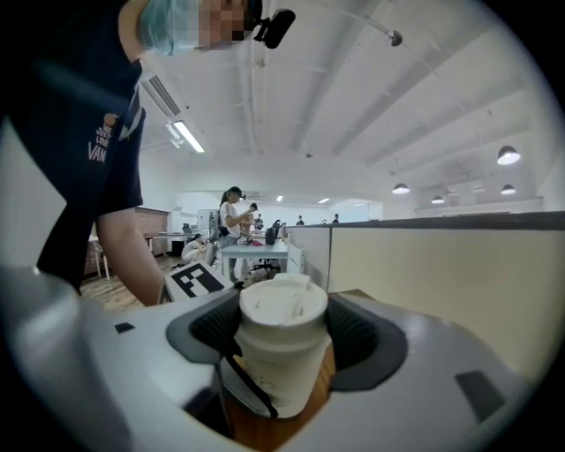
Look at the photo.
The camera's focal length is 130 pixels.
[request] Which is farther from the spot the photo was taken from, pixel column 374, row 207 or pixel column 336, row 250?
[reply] pixel column 374, row 207
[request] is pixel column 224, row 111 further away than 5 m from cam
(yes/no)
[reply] no
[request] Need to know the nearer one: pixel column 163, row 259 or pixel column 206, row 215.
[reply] pixel column 163, row 259
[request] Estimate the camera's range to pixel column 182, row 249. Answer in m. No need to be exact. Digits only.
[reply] 3.6
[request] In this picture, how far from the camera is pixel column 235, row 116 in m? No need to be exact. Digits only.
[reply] 2.4
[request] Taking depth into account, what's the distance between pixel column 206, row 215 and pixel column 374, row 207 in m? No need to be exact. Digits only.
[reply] 7.0
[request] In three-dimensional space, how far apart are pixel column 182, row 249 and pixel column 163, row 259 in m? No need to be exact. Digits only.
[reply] 0.7
